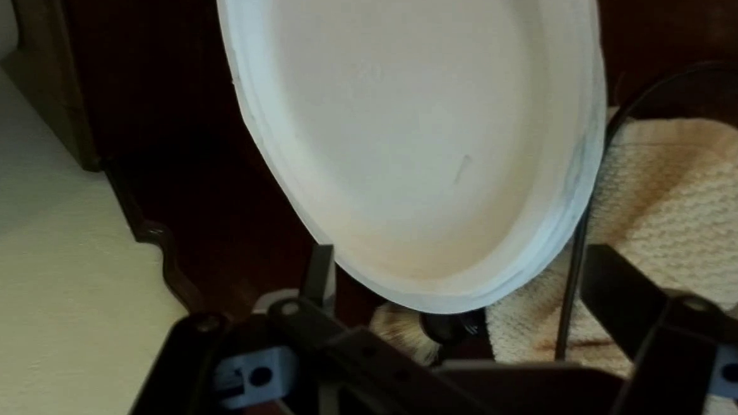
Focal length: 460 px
(1) What's the additional depth of pixel column 284, row 17 compared with pixel column 279, row 313 in inches?
Solution: 7 in
(2) Please tell me the depth of the shaving brush at column 406, row 332 as seen from the camera. (Unit: inches)
Solution: 13 in
(3) Do you think pixel column 26, row 39 or pixel column 639, row 205 is closer to the camera?
Solution: Pixel column 639, row 205
(4) Find the distance between pixel column 437, row 12 and the camera. (Unit: inches)
Solution: 8 in
(5) dist the shaving brush at column 406, row 332 to pixel column 26, row 39 in inches?
Solution: 14 in
